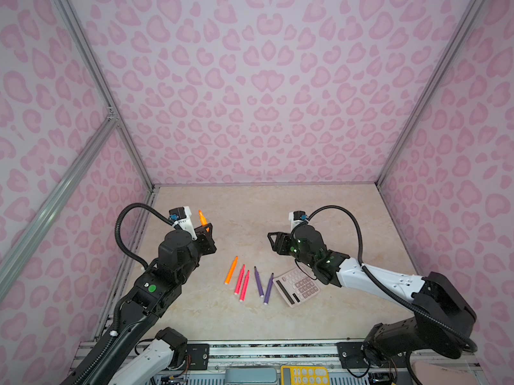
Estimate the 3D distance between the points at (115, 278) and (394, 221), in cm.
126.0
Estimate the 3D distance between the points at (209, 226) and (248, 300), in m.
0.346
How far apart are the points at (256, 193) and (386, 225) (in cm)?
61.3
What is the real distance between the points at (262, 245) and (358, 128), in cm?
64.6
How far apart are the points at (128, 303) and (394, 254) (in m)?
0.970
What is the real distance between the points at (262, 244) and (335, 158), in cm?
54.6
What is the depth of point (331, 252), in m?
0.675
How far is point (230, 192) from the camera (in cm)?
120.9
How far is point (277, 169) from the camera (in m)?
1.201
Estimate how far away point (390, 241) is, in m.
1.024
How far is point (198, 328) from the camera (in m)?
0.810
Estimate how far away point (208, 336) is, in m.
0.806
